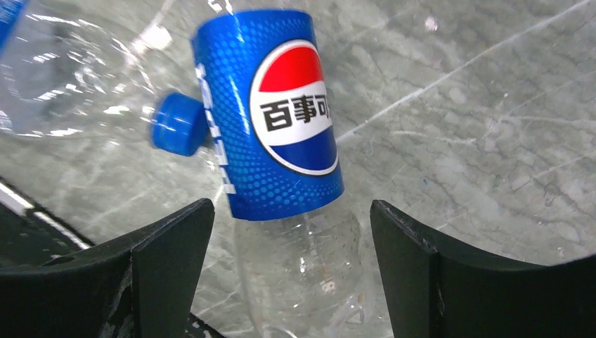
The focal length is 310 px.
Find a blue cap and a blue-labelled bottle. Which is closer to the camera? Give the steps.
Blue cap: at (180, 127), depth ≈ 14.4 cm
Blue-labelled bottle: at (305, 277), depth ≈ 18.4 cm
Compare the depths: 14.4 < 18.4
Closer to the camera: blue cap
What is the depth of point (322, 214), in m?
0.177
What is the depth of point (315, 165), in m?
0.119
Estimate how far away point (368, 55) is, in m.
0.161
